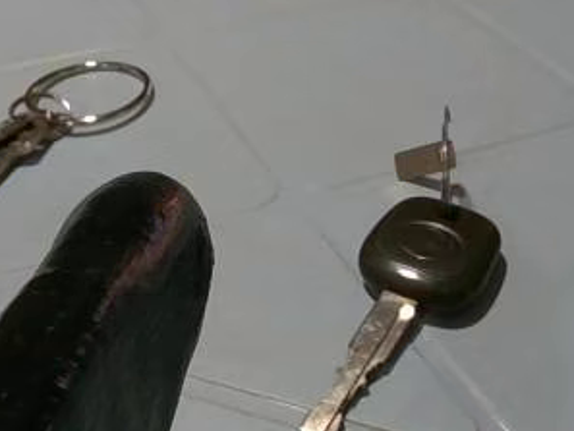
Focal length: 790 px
What is the distance between the camera and the surface at (563, 271)? A rough figure will do. 20 cm.
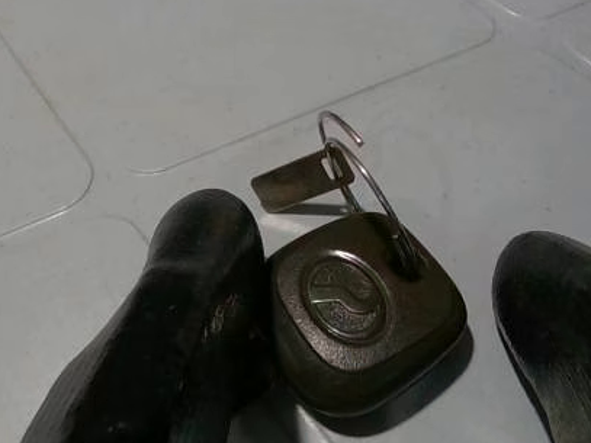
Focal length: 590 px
What is the distance between the camera and the small metal tag at (292, 179)? A rough figure will do. 12 cm.
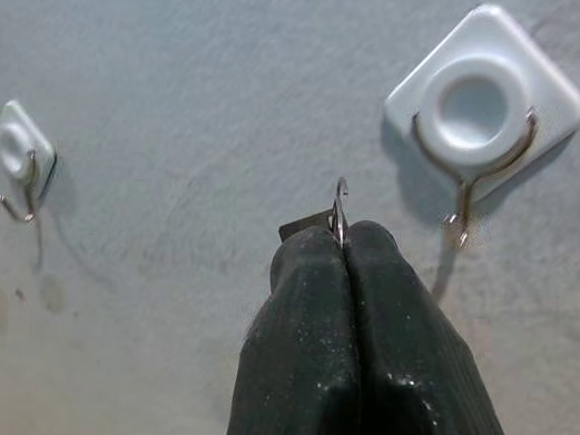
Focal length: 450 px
What is the distance between the camera and the surface at (428, 104)? A rough figure will do. 13 cm.
